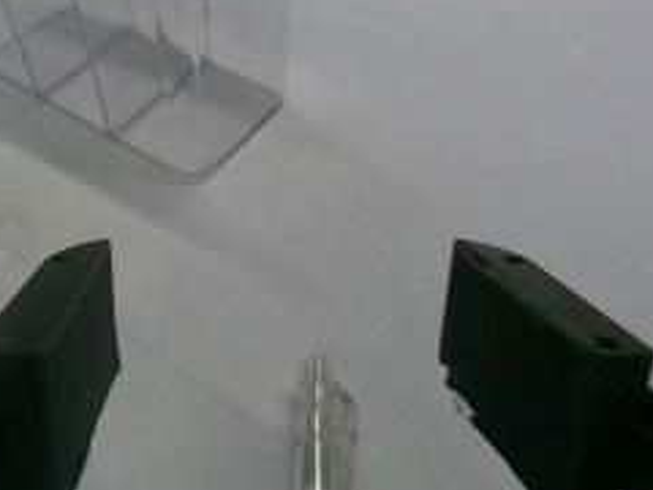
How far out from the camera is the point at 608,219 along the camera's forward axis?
21.5 centimetres

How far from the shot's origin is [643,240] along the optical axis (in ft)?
0.693

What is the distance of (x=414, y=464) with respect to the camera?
159mm

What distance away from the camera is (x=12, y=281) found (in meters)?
0.177

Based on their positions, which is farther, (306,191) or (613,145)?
(613,145)

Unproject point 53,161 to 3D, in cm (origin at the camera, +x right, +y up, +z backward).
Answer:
(-10.3, 3.2, -21.0)

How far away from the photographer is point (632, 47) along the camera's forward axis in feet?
0.896

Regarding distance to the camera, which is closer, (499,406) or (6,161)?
(499,406)

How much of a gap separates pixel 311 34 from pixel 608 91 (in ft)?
0.400

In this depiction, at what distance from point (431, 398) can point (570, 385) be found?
0.327 ft

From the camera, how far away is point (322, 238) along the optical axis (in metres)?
0.199

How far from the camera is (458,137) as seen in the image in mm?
233

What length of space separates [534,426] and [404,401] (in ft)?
0.297

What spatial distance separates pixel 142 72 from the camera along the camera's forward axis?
0.176 m

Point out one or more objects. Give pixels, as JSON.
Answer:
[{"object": "clear pen", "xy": [319, 466]}]

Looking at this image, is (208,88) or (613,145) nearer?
(208,88)

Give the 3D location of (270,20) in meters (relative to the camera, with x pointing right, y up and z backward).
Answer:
(-0.019, 0.075, -0.198)

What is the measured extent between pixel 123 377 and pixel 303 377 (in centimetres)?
5.2
